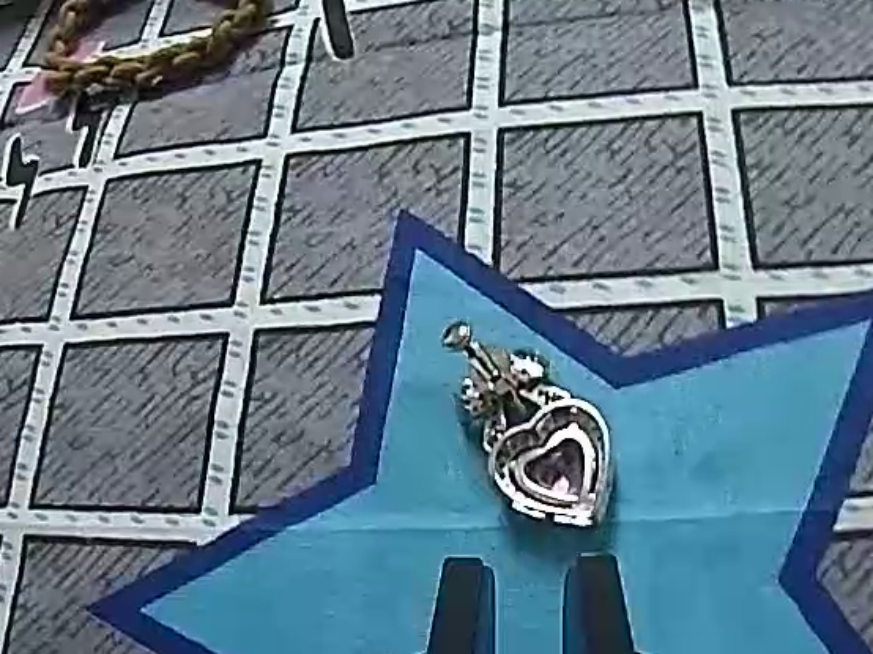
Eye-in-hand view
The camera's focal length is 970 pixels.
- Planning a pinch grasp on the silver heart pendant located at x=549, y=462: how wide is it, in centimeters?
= 1.9
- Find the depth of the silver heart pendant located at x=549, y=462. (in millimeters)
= 142
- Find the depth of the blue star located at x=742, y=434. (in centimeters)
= 14.2
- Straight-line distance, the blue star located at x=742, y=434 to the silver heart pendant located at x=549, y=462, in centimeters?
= 2.9
